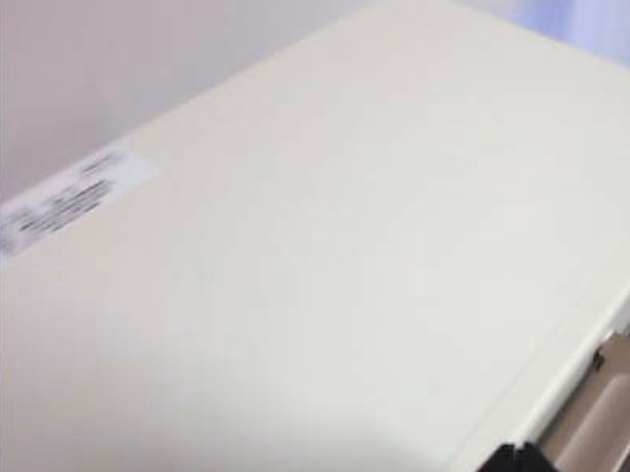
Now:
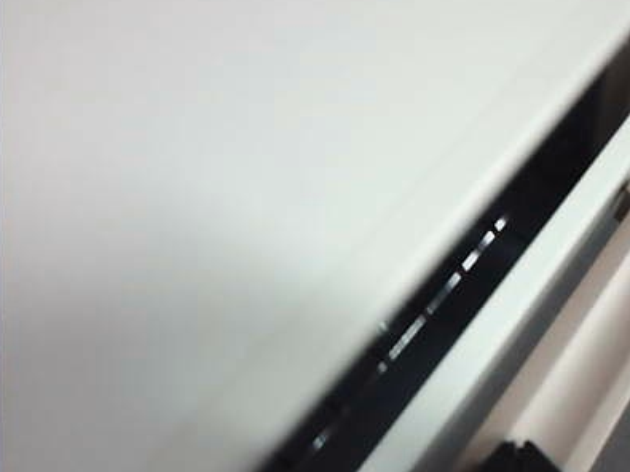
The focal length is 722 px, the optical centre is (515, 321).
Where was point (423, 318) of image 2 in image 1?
out of view
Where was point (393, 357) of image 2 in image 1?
out of view
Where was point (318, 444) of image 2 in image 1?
out of view
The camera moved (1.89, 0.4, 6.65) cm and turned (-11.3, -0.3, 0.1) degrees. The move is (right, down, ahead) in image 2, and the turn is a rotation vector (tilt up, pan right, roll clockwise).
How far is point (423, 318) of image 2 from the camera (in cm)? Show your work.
Match in image 1: out of view, so can't triangulate
Depth by eye ≈ 14.5 cm
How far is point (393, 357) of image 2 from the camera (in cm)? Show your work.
Match in image 1: out of view, so can't triangulate
Depth by eye ≈ 14.1 cm
